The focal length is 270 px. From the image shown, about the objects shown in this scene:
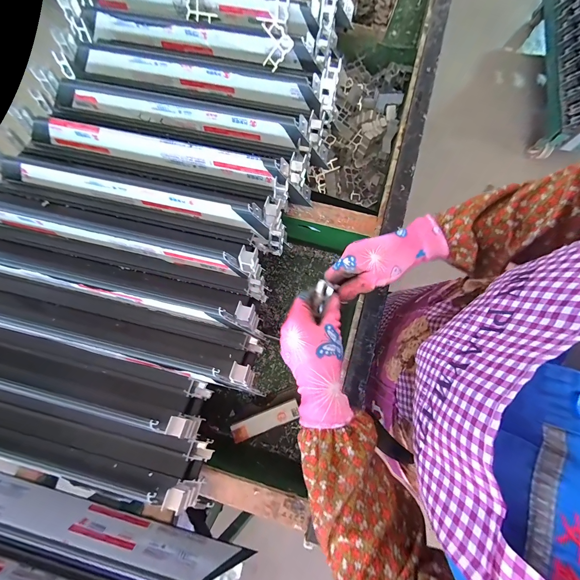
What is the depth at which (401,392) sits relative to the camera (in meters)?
0.37

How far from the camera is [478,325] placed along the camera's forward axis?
21.8 centimetres

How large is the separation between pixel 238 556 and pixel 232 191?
587mm

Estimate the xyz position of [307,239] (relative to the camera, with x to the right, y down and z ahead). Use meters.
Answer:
(0.039, -0.114, 0.610)

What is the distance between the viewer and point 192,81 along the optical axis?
50.1 centimetres

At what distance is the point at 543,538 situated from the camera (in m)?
0.14

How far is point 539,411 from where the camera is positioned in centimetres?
16.0

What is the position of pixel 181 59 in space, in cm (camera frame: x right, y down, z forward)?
(-19.2, -40.8, 48.3)

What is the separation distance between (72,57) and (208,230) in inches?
16.80

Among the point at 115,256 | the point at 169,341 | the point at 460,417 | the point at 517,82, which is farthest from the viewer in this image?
the point at 517,82

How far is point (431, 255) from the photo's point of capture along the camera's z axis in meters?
0.33

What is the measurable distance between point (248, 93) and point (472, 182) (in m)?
1.70

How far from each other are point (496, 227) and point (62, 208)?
2.104 ft

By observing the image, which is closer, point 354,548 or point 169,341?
point 354,548

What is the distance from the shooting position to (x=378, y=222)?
498 mm

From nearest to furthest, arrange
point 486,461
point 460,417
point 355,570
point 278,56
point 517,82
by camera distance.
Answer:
point 486,461 → point 460,417 → point 355,570 → point 278,56 → point 517,82

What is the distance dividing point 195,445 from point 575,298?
460 mm

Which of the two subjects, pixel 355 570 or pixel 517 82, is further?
pixel 517 82

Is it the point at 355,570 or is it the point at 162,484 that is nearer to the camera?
the point at 355,570

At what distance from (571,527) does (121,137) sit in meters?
0.64

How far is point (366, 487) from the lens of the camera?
10.10 inches

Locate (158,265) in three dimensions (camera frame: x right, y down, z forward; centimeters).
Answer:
(-21.6, -3.9, 44.6)

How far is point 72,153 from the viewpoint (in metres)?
0.49
